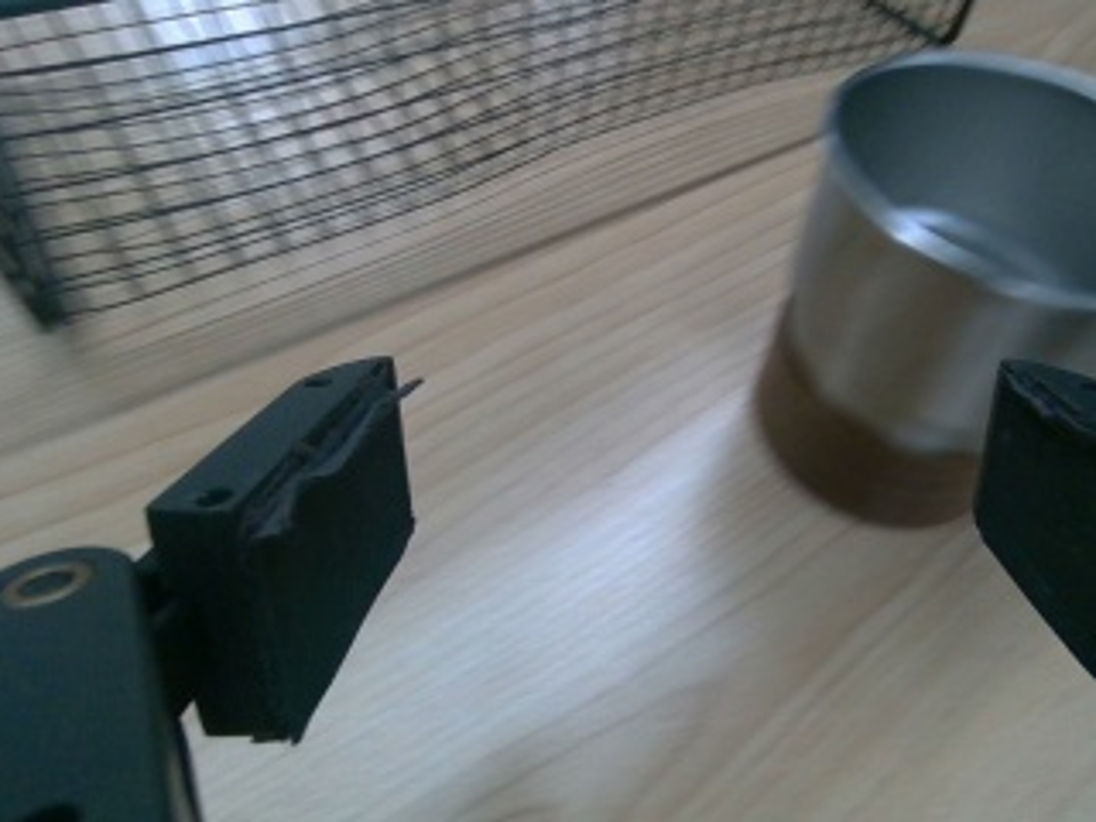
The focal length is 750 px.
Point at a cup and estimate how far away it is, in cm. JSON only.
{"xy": [981, 272], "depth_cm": 12.0}
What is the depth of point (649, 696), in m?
0.16
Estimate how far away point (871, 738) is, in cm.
15.5
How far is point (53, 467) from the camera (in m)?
0.17
